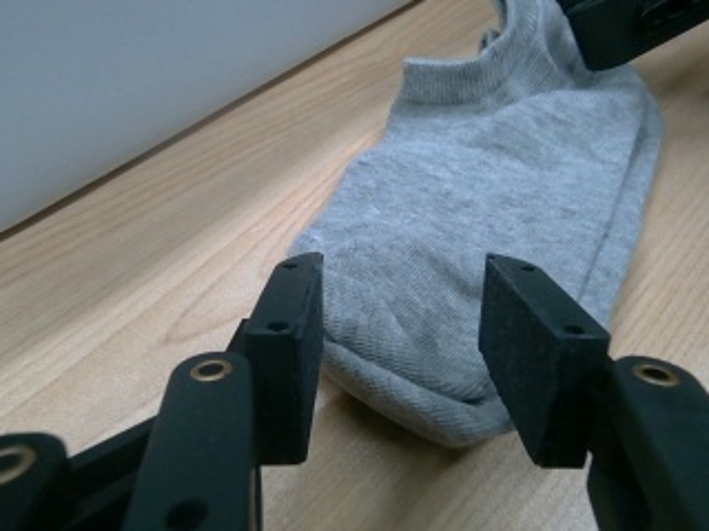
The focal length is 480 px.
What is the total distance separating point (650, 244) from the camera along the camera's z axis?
14.5 centimetres

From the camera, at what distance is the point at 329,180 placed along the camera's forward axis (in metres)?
0.163

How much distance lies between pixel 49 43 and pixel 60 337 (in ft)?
0.255

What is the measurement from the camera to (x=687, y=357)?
12.4 cm

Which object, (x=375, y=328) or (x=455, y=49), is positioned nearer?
(x=375, y=328)

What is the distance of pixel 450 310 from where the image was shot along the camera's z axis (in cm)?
10.8

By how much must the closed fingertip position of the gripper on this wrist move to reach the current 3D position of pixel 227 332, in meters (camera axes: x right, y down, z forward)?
(-0.044, 0.010, 0.015)

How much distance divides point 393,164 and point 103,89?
0.090 meters

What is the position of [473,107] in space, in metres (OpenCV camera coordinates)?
(0.041, -0.054, 0.165)

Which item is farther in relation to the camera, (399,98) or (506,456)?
(399,98)

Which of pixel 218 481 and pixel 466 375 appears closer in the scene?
pixel 218 481

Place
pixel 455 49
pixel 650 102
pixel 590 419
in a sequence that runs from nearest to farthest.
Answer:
pixel 590 419, pixel 650 102, pixel 455 49

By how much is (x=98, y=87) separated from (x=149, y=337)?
76 mm

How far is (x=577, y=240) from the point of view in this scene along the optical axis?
12.8 centimetres

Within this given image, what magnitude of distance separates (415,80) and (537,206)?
0.063 meters

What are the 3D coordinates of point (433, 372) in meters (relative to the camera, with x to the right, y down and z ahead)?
(0.016, 0.022, 0.098)

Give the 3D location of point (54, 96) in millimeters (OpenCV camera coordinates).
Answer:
(-84, -47, 134)

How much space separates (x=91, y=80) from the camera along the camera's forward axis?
139 millimetres

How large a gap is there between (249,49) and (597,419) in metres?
0.163

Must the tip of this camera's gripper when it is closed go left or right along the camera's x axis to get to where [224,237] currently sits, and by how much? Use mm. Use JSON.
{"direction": "left", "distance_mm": 50}

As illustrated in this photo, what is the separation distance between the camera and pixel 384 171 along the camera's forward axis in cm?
14.9

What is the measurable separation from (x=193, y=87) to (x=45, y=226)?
0.066m

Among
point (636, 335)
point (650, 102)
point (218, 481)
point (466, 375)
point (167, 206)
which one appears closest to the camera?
point (218, 481)

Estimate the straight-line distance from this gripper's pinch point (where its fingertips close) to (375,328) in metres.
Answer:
0.014

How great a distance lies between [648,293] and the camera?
13.6 centimetres

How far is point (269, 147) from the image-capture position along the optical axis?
174mm

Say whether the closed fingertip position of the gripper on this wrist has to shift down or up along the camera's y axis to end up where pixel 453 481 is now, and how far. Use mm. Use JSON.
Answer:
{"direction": "down", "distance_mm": 40}
